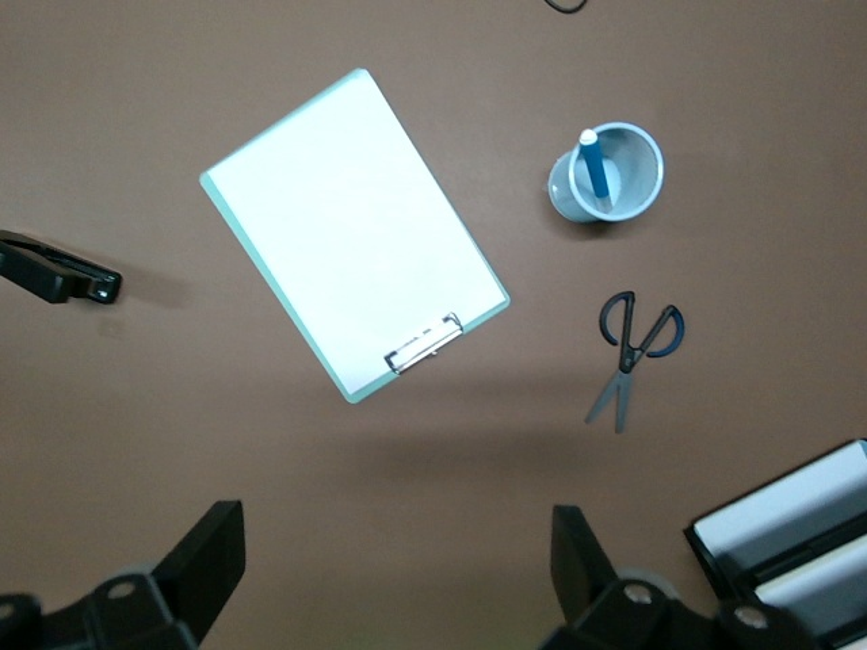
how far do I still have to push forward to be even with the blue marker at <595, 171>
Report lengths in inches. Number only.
14.4

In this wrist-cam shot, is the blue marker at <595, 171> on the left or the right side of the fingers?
right

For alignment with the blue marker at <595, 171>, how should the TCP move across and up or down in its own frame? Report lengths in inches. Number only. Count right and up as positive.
[6.6, 6.7]

